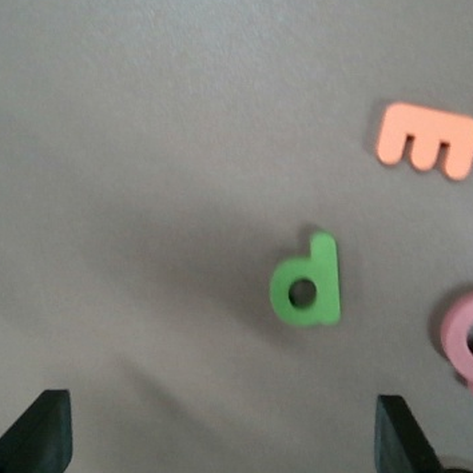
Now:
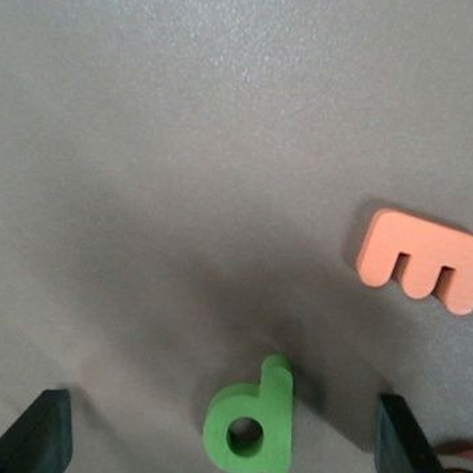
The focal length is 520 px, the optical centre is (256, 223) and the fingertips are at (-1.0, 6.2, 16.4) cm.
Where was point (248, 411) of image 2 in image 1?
[303, 272]
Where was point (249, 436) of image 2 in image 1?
[306, 294]
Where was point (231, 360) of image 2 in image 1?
[284, 240]
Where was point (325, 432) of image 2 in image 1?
[365, 288]
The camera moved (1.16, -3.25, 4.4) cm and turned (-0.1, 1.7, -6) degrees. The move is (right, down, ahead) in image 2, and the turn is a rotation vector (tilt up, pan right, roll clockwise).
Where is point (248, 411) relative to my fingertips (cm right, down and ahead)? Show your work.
In image 1: (303, 272)
Lens distortion: small
Corrected for the turn = (303, 272) rotated by (0.1, -1.7, 6) degrees = (282, 275)
Parallax in y = 275 − 411 = -136 px
Pixels from centre = 275 − 223 = 52 px
Depth = (focal length × move down − pixels from centre × move ahead) / parallax = (520 × (-3.25) − 52 × 4.4) / (-136) = (-1690 − 228.8) / (-136) = -1918.8 / (-136) = 14.1 cm
Right of the camera = (x − centre x) × depth / focal length = (248 − 256) × 14.1 / 520 = -0.2 cm
Down from the camera = (y − centre y) × depth / focal length = (411 − 223) × 14.1 / 520 = 5.1 cm
From the fingertips = (right, down, depth) − fingertips = (-0.2, 5.1, 14.1) − (-1.0, 6.2, 16.4) = (0.8, -1.1, -2.3) cm
Would closing now pinch that exact spot? maybe
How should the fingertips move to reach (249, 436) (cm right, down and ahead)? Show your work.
In image 1: (306, 294)
Lens distortion: small
Corrected for the turn = (306, 294) rotated by (0.1, -1.7, 6) degrees = (283, 297)
Parallax in y = 297 − 436 = -139 px
Pixels from centre = 297 − 223 = 74 px
Depth = (focal length × move down − pixels from centre × move ahead) / parallax = (520 × (-3.25) − 74 × 4.4) / (-139) = (-1690 − 325.6) / (-139) = -2015.6 / (-139) = 14.5 cm
Right of the camera = (x − centre x) × depth / focal length = (249 − 256) × 14.5 / 520 = -0.2 cm
Down from the camera = (y − centre y) × depth / focal length = (436 − 223) × 14.5 / 520 = 5.9 cm
From the fingertips = (right, down, depth) − fingertips = (-0.2, 5.9, 14.5) − (-1.0, 6.2, 16.4) = (0.8, -0.3, -1.9) cm
Would closing now pinch that exact spot? yes
